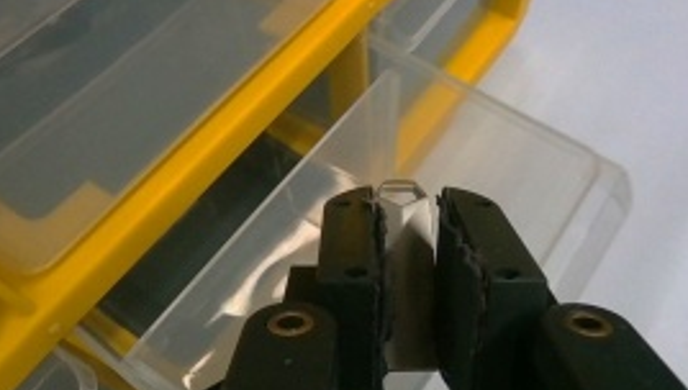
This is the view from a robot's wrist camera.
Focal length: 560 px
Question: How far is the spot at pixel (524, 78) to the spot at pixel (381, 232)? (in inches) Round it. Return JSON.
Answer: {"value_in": 9}

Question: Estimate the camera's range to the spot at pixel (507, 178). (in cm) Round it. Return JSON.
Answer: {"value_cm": 17}

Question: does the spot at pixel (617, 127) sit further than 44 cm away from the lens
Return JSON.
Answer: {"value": false}

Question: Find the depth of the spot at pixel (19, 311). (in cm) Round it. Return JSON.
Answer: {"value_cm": 11}

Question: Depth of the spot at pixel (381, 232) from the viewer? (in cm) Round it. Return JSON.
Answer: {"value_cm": 9}

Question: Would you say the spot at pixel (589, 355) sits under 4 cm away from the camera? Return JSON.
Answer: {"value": false}

